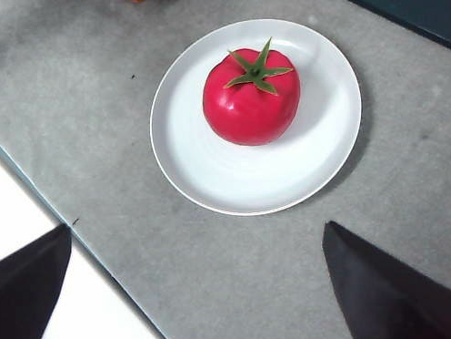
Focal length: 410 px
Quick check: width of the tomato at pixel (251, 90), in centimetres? 8.3
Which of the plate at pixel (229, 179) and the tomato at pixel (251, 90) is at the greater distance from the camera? plate
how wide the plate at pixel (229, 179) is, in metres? 0.186
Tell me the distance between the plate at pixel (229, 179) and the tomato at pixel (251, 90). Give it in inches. 3.4
